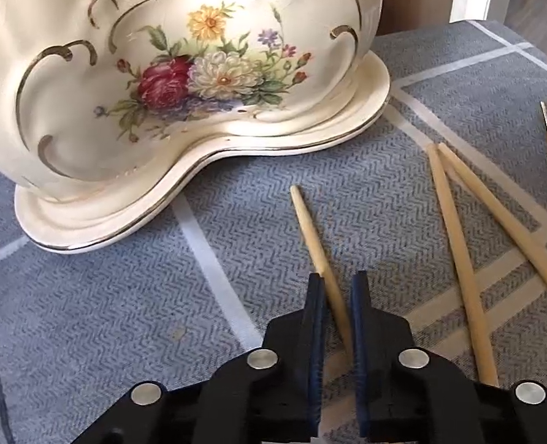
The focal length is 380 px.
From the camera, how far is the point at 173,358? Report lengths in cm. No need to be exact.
about 12 cm
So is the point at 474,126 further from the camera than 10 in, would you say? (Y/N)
N
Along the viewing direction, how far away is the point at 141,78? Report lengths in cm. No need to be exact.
about 10 cm
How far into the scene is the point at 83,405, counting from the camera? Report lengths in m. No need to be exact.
about 0.12 m
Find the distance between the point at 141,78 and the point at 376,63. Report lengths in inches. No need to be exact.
about 5 in
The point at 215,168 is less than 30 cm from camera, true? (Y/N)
Y
